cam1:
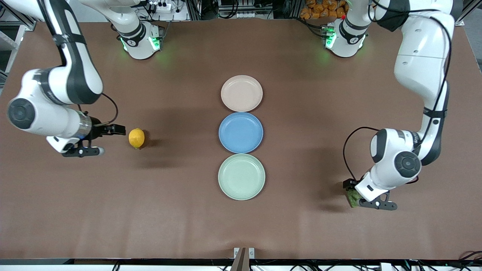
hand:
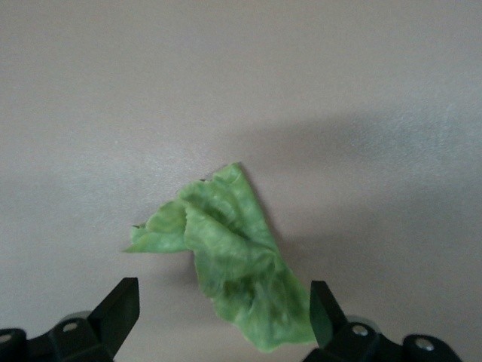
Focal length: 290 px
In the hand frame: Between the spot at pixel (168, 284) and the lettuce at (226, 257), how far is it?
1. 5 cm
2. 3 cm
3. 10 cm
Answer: 1
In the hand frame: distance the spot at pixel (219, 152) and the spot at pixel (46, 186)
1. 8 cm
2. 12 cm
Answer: 2
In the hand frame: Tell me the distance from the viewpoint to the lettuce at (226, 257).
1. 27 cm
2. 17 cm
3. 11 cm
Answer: 2
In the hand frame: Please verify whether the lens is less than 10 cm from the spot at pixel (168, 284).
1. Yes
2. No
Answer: 2
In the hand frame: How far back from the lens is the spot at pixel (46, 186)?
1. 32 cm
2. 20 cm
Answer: 2
